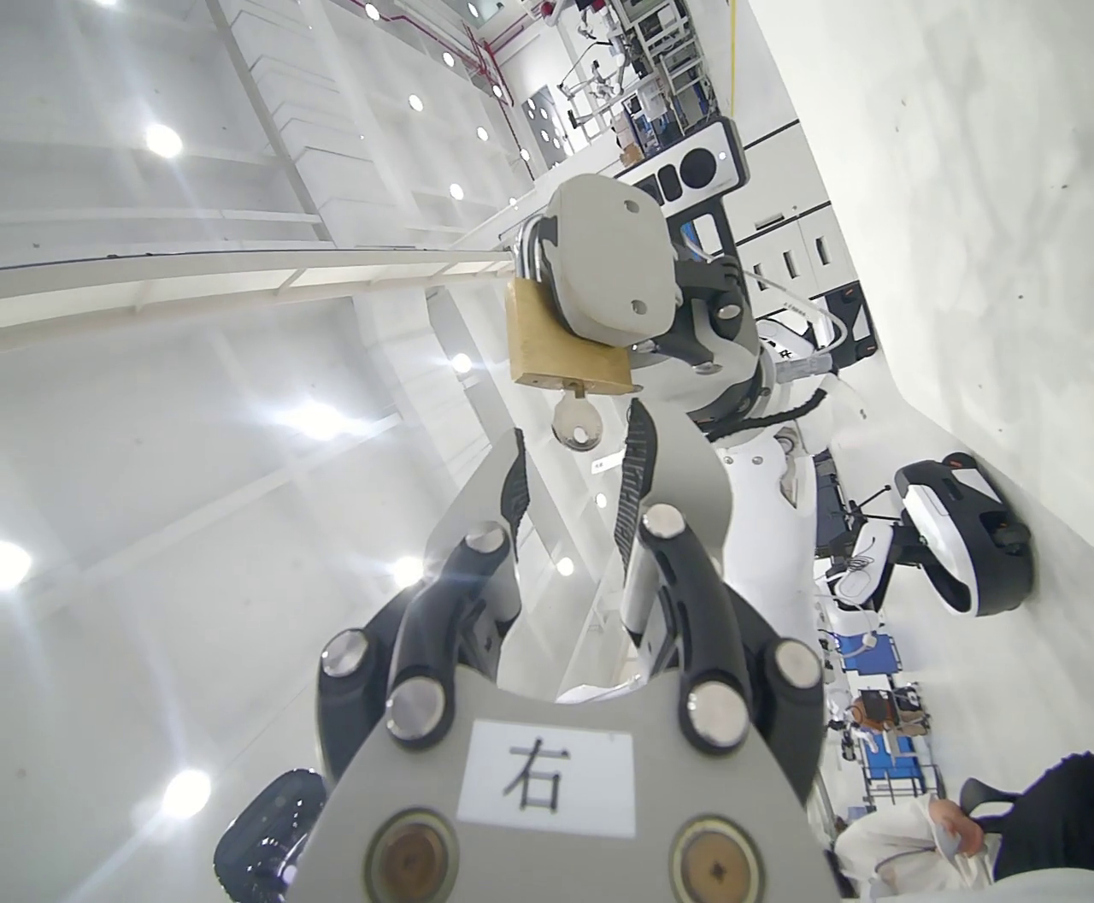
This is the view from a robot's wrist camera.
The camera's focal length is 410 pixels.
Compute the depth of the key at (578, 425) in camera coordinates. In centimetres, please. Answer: 13.1cm.
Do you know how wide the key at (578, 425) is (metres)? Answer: 0.017m.
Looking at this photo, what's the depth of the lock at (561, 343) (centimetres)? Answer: 12.6cm.
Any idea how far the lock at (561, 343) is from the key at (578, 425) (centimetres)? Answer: 2.6cm.
